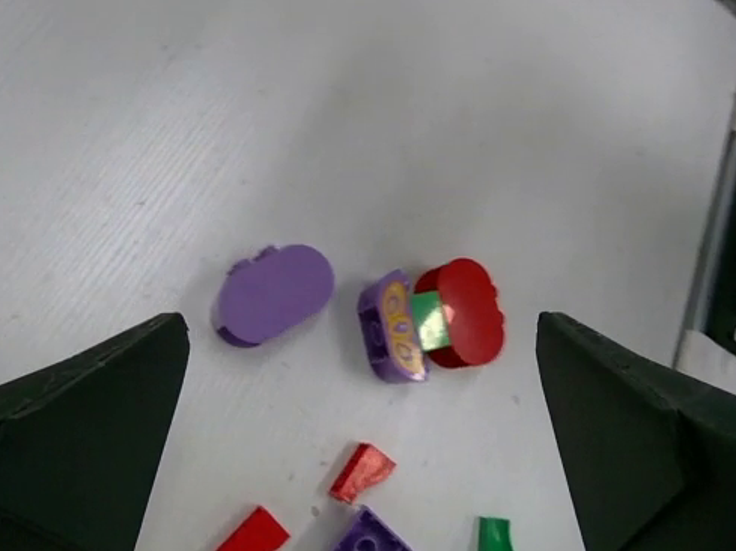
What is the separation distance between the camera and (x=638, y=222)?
0.45 metres

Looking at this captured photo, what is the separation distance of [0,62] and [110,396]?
0.27 meters

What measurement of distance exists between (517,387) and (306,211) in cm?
17.5

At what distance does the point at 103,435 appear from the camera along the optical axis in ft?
0.36

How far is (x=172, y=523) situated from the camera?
28.9 cm

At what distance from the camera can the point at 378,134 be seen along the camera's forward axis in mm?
377

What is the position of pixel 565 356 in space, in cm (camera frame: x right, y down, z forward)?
(4.3, 1.7, 12.7)

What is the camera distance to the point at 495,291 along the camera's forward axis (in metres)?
0.35

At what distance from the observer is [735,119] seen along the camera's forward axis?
20.57 inches

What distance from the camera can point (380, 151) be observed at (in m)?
0.38

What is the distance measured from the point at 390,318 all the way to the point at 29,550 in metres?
0.24

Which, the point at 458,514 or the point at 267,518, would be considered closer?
the point at 267,518

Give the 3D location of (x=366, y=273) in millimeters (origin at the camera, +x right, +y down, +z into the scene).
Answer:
(-1, -2, 354)

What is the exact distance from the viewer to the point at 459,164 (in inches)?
15.63

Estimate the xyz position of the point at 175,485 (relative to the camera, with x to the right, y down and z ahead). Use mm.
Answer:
(-95, 103, 293)

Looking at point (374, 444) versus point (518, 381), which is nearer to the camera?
point (374, 444)

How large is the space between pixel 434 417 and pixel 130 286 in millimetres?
186

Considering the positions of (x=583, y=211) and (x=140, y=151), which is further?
(x=583, y=211)

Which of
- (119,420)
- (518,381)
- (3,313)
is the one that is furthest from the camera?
(518,381)

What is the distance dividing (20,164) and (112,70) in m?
0.07

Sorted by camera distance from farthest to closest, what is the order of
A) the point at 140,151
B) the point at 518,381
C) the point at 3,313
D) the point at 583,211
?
1. the point at 583,211
2. the point at 518,381
3. the point at 140,151
4. the point at 3,313

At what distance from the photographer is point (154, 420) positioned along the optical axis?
5.27 inches

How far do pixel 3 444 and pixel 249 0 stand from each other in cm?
34.1
